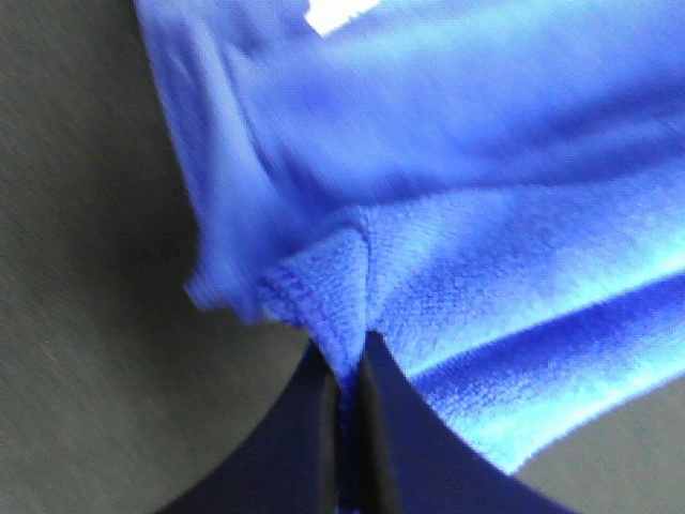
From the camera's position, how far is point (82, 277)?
0.17m

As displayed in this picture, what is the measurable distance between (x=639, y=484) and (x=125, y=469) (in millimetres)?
232

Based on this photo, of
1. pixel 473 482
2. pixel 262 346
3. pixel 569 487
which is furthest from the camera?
pixel 569 487

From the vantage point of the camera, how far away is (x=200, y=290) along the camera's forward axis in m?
0.18

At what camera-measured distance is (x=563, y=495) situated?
0.24m

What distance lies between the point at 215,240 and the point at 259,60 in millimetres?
59

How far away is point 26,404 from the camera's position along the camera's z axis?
6.91 inches

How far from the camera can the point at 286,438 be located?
0.08 m

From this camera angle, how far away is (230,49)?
0.549ft

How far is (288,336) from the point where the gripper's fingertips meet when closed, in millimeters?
76

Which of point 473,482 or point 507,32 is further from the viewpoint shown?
point 507,32

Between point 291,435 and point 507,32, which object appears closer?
point 291,435

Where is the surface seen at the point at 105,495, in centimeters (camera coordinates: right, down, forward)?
(-8.3, 9.2, 18.8)

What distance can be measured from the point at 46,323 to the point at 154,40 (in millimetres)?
97

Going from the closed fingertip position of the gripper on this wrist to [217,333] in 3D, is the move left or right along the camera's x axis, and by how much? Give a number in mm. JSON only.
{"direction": "left", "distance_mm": 43}

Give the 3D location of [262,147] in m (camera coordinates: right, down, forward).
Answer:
(-0.025, -0.028, 0.172)

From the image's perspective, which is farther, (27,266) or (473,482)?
(27,266)

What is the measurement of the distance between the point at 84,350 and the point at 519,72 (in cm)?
18.3

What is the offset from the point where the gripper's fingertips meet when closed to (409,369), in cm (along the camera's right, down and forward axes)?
(1.9, 0.6, 2.6)

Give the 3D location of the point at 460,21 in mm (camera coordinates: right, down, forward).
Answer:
(43, -75, 190)

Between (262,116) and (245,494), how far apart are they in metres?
0.13

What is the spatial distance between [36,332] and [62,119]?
0.07 metres

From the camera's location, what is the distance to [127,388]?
0.18m

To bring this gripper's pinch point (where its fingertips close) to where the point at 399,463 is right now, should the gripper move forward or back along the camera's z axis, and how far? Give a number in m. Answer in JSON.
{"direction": "back", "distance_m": 0.051}

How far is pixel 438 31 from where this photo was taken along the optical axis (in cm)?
18.8

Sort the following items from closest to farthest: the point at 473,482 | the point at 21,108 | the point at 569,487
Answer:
the point at 473,482, the point at 21,108, the point at 569,487

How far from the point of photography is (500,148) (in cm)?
20.0
